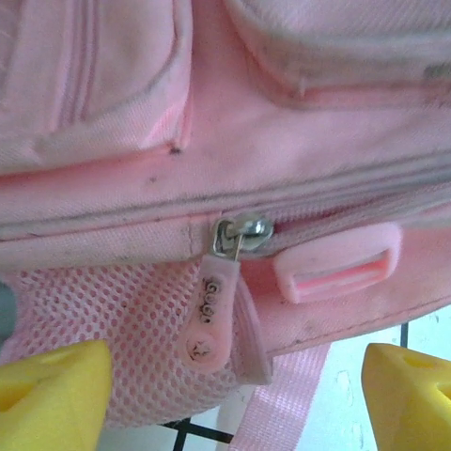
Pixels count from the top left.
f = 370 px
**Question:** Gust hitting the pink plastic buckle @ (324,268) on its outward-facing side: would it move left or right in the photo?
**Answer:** left

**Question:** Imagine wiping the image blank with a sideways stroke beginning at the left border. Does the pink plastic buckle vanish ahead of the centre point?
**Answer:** no

